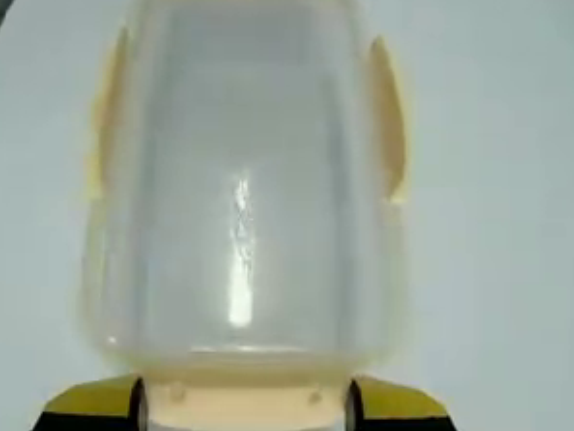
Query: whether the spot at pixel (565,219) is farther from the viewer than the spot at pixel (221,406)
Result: yes
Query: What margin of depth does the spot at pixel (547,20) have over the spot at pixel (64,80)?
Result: From the viewpoint, the spot at pixel (547,20) is farther than the spot at pixel (64,80) by approximately 9.1 cm.
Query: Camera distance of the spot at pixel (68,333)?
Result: The camera sees the spot at pixel (68,333) at a depth of 17.6 cm.
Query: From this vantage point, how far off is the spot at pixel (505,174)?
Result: By my estimate, the spot at pixel (505,174) is 24.0 cm from the camera.
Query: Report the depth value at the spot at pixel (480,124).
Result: The camera is separated from the spot at pixel (480,124) by 25.0 cm.
